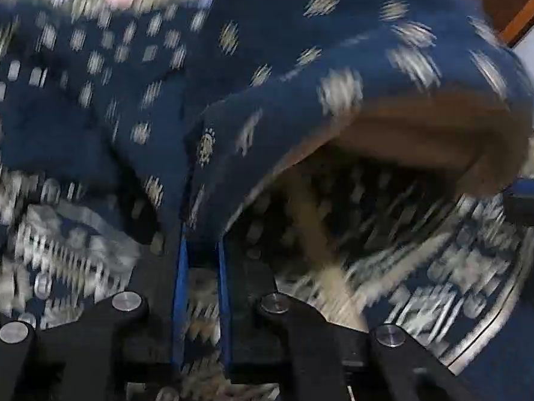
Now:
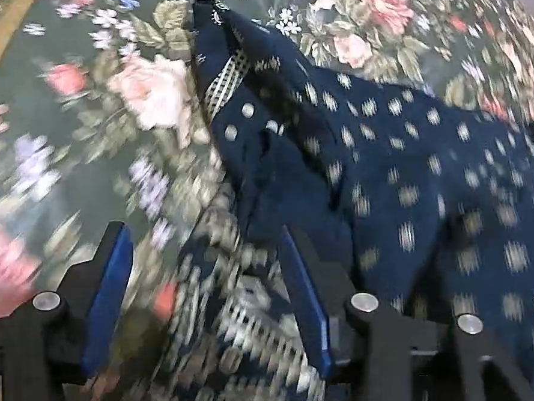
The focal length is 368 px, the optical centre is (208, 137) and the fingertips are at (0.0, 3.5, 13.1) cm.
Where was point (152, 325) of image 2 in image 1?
out of view
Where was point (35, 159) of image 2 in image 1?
out of view
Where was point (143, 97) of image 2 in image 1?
out of view
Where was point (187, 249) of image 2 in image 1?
out of view
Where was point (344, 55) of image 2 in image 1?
[115, 0]
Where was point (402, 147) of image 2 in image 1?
[152, 59]
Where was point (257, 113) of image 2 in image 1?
[22, 70]
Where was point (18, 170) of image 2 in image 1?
out of view
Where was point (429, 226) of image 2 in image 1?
[169, 120]
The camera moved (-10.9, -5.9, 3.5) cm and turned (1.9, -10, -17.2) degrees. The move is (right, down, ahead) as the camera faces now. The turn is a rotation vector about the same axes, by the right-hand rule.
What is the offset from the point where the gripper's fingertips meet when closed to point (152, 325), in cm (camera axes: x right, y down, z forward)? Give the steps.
Match in image 1: out of view, so can't triangulate
Estimated depth ≈ 16.3 cm
Right of the camera ≈ -2.8 cm
Down from the camera ≈ 9.3 cm
Offset = (right, down, depth) − fingertips = (-2.8, 9.3, 16.3) − (0.0, 3.5, 13.1) = (-2.8, 5.8, 3.2) cm
Would closing now pinch that exact spot? no
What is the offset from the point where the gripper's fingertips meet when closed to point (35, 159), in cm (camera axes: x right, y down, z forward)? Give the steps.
Match in image 1: out of view, so can't triangulate
Estimated depth ≈ 15.9 cm
Right of the camera ≈ -8.1 cm
Down from the camera ≈ 1.0 cm
Offset = (right, down, depth) − fingertips = (-8.1, 1.0, 15.9) − (0.0, 3.5, 13.1) = (-8.1, -2.5, 2.8) cm
Would closing now pinch that exact spot? no
